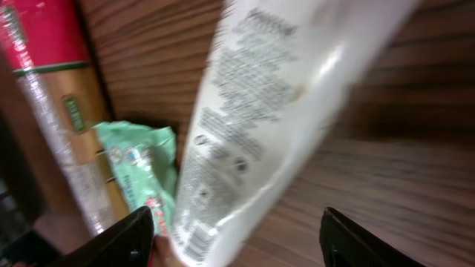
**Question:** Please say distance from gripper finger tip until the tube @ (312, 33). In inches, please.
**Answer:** approximately 3.2 inches

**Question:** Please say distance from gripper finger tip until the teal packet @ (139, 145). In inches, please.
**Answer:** approximately 4.4 inches

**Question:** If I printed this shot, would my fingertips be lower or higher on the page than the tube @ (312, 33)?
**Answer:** lower

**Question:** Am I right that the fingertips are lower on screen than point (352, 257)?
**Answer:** no

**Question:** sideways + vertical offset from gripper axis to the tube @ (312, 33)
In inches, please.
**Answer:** right by 1.2 inches, up by 2.7 inches

